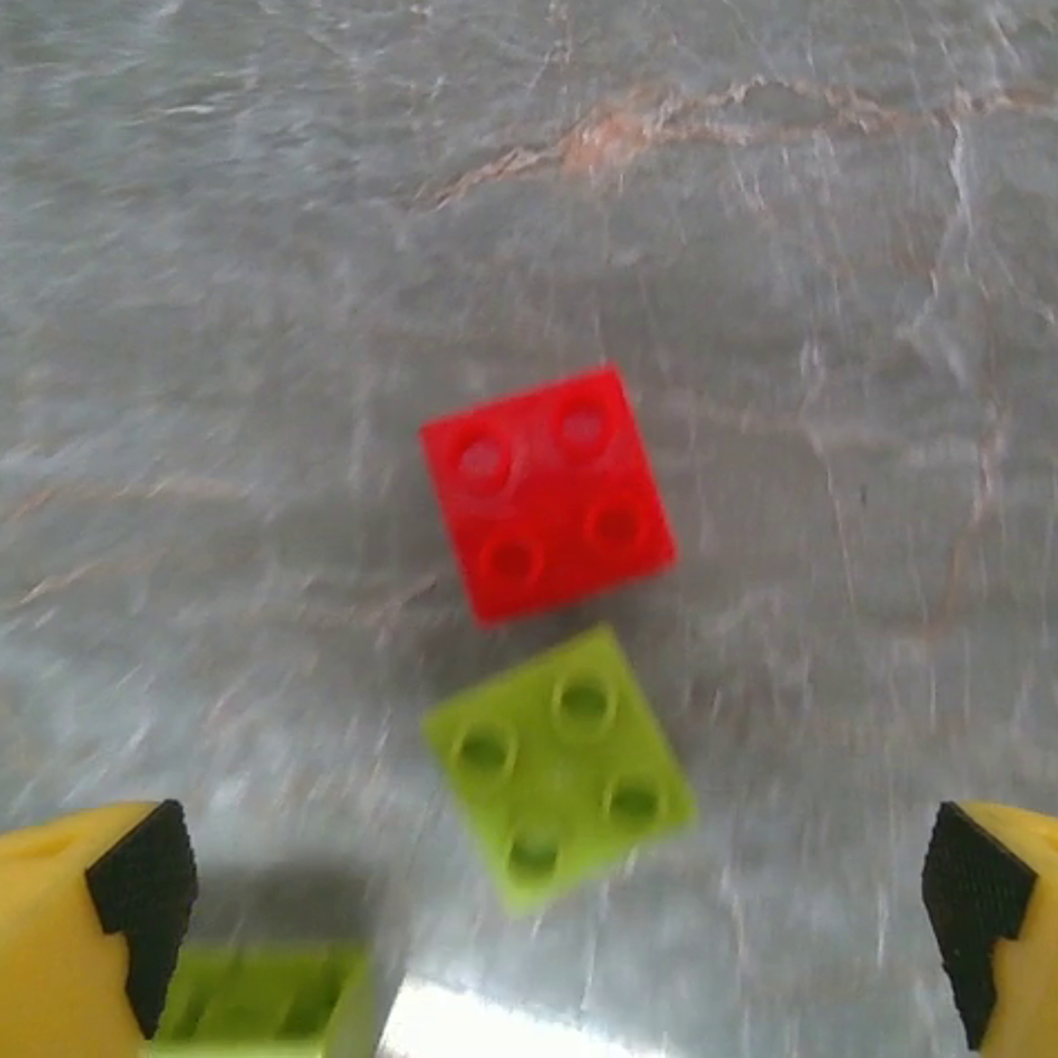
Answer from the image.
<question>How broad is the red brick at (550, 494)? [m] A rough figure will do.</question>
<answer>about 0.03 meters</answer>
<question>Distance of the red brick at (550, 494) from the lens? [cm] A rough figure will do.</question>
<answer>about 13 centimeters</answer>
